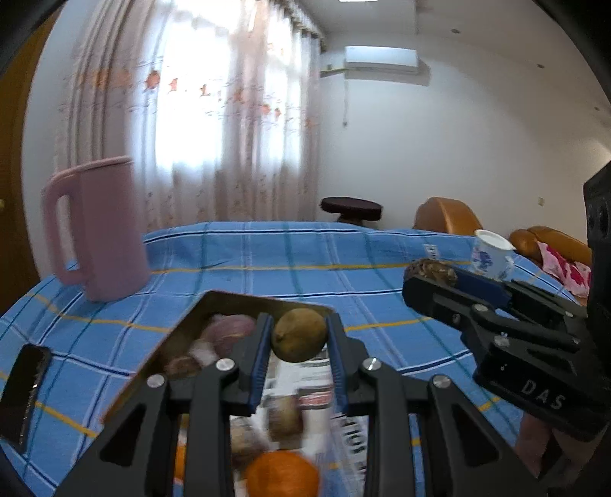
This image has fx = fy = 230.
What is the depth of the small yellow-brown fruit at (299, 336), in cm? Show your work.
True span ≈ 2.6 cm
Opposite edges: (299, 308), (299, 362)
Apparent span = 362 − 308 = 54 px
Distance = focal length × true span ÷ apparent span = 230 × 2.6 ÷ 54 = 11.1 cm
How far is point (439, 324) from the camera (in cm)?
27.9
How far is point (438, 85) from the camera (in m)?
1.656
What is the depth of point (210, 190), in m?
1.240
